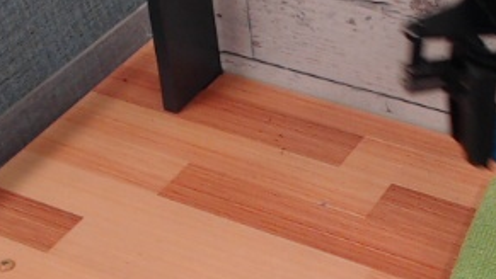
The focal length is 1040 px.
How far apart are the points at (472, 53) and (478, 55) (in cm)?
0.2
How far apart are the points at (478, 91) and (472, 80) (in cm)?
0.5
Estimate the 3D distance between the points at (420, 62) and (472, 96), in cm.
2.6
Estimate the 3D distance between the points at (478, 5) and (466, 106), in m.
0.04
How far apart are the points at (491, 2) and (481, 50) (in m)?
0.02
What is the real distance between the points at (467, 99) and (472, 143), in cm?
2.3
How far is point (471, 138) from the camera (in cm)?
44.4
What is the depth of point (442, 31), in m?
0.41
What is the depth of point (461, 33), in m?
0.41
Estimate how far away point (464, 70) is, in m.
0.43
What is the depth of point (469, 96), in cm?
42.8
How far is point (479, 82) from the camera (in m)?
0.42
